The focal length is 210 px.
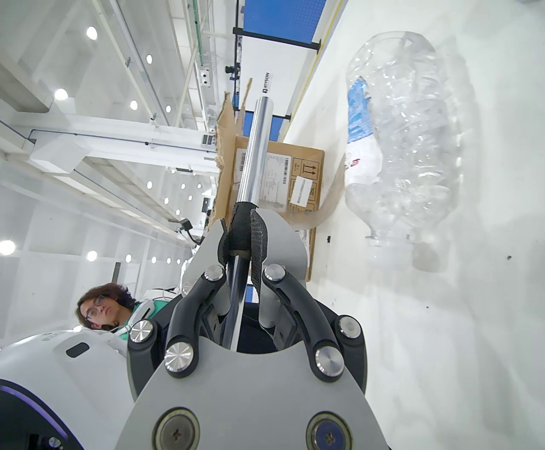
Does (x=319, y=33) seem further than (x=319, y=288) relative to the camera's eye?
Yes

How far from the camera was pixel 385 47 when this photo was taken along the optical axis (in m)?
0.143

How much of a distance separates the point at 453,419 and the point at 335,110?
1.278ft

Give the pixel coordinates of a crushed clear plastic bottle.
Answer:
(404,139)

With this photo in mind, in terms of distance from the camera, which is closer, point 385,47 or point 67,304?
point 385,47

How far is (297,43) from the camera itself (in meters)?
2.665

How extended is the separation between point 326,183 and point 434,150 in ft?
0.733

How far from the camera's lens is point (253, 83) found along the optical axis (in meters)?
3.392

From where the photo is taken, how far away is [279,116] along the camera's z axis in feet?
13.139

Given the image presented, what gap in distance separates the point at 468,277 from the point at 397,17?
10.32 inches

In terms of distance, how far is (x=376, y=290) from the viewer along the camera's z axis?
0.638ft

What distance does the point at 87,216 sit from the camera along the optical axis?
4421 millimetres

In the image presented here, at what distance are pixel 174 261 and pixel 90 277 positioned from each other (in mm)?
2573

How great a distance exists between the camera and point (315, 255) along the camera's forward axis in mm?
370

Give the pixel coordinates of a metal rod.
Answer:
(256, 148)

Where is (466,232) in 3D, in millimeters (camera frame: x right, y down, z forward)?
(124, 6, 116)

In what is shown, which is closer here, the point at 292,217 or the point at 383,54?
the point at 383,54

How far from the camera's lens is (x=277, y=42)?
2696mm

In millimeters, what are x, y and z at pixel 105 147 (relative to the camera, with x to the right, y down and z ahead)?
(-2886, -1362, 3637)
